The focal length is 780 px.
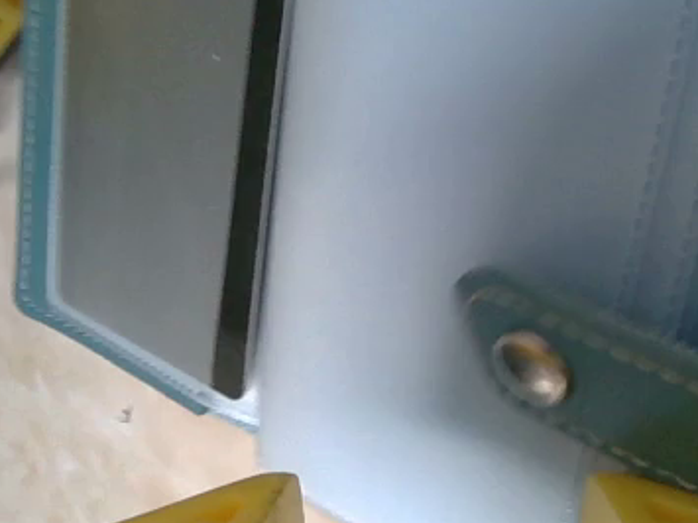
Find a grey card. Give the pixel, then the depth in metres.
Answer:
(166,111), 0.135 metres

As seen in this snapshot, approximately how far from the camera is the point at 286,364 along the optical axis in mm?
119

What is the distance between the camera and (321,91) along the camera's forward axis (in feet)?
0.332

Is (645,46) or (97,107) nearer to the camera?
(645,46)

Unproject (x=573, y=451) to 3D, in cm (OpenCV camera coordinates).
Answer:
(2.6, 2.2, 8.9)

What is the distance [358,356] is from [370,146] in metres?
0.029

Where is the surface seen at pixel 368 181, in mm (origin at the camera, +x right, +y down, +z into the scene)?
(3, -10, 99)

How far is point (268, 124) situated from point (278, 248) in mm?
19

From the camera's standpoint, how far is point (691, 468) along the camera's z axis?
77 millimetres

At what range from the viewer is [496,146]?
0.085 m

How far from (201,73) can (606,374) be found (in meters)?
0.082

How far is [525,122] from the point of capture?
8.2cm

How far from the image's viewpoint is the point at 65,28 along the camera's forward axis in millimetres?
149

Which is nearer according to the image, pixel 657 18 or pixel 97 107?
pixel 657 18

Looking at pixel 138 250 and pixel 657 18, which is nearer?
pixel 657 18

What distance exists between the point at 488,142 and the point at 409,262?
20 mm

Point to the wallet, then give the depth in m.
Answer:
[498, 32], 0.082 m

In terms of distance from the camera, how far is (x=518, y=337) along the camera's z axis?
0.277ft

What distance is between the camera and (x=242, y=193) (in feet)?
0.416
